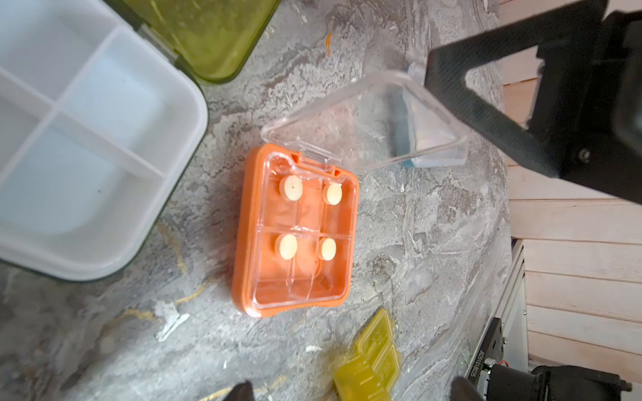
Give the 3D distance separating the point at (234, 58) and the point at (163, 131). Use centimeters. Format: JSON
Answer:
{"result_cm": 4.6}
Give the 3D distance separating the point at (460, 232) and the point at (594, 271). Use centimeters. Format: JSON
Answer:
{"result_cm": 41.0}
Give the 3D distance separating the point at (40, 292) and the point at (224, 328). Use centimeters. Format: JSON
Answer:
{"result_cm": 6.1}
Work out how far the point at (234, 58) is from the camera's viewpoint. Use centimeters. Format: JSON
Answer:
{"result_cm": 13.5}
